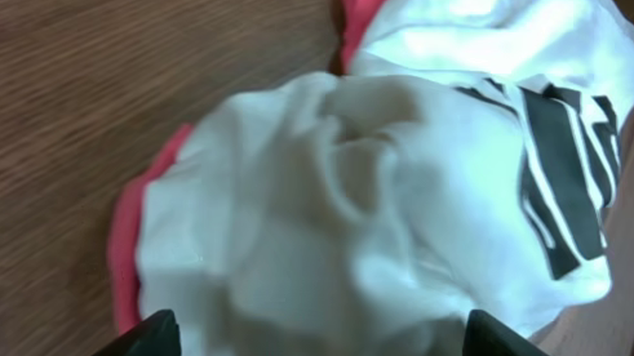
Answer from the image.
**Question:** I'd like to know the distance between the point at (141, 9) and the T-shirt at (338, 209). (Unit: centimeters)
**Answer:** My estimate is 16.1 cm.

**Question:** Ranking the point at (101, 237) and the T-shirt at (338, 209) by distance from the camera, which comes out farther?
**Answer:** The point at (101, 237) is the more distant one.

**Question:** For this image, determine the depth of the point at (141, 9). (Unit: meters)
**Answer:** Somewhere near 0.204 m.

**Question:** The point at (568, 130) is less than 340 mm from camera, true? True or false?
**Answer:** True

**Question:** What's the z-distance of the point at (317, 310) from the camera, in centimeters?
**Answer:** I'd say 10.5 cm.

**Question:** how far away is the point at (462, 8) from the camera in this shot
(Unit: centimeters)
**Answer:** Roughly 24.2 cm.

